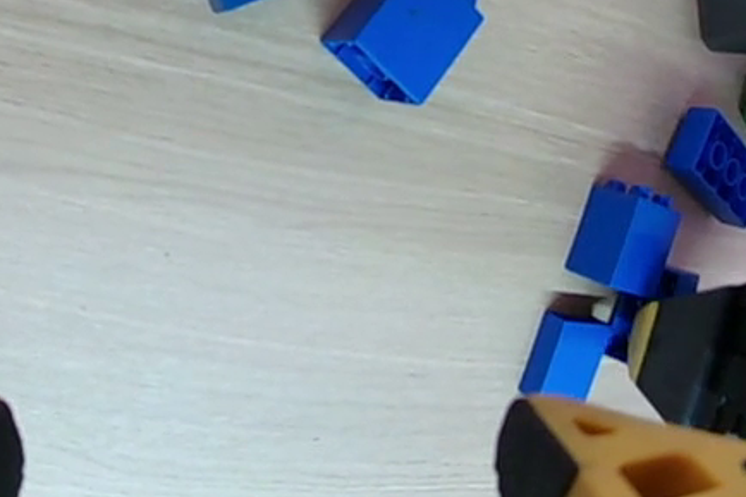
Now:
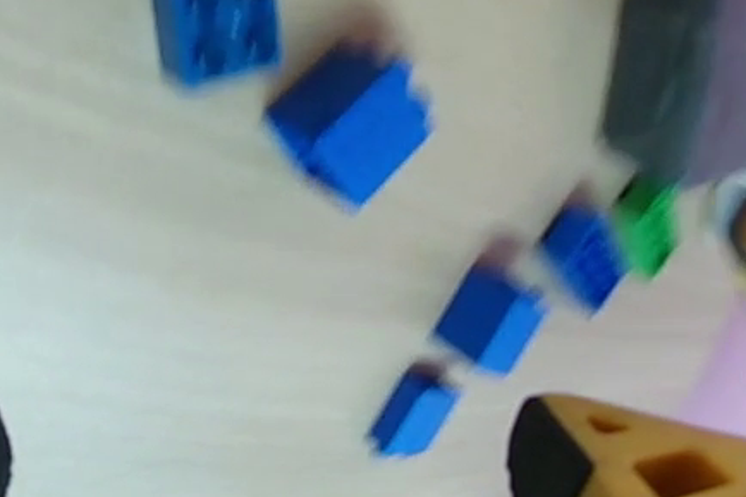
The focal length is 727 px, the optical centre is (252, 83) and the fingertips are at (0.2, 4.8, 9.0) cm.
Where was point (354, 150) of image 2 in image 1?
[403, 44]
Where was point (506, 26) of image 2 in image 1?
out of view
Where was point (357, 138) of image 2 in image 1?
[403, 28]
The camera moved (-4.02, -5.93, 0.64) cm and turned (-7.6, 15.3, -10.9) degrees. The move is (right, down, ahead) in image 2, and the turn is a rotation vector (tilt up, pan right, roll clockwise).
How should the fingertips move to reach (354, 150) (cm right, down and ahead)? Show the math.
Match in image 1: (403, 44)
Lens distortion: small
With the camera's turn undone = (403, 44) rotated by (7.6, -15.3, 10.9) degrees = (222, -41)
Disparity in y = -41 - 150 = -191 px
Pixels from centre = -41 - 83 = -124 px
Depth = (focal length * move down - pixels from centre * move ahead) / disparity = (727 * (-5.93) - (-124) * 0.64) / (-191) = (-4311.11 - (-79.36)) / (-191) = -4231.75 / (-191) = 22.2 cm
Right of the camera = (x - centre x) * depth / focal length = (354 - 252) * 22.2 / 727 = 3.1 cm
Down from the camera = (y - centre y) * depth / focal length = (150 - 83) * 22.2 / 727 = 2.0 cm
From the fingertips = (right, down, depth) - fingertips = (3.1, 2.0, 22.2) - (0.2, 4.8, 9.0) = (2.9, -2.8, 13.2) cm
Between the fingers? no
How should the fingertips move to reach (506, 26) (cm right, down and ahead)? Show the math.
Match in image 1: out of view, so can't triangulate
Depth ≈ 28.6 cm
Right of the camera ≈ 10.5 cm
Down from the camera ≈ -2.3 cm
From the fingertips = (right, down, depth) - fingertips = (10.5, -2.3, 28.6) - (0.2, 4.8, 9.0) = (10.3, -7.1, 19.6) cm
Between the fingers? no
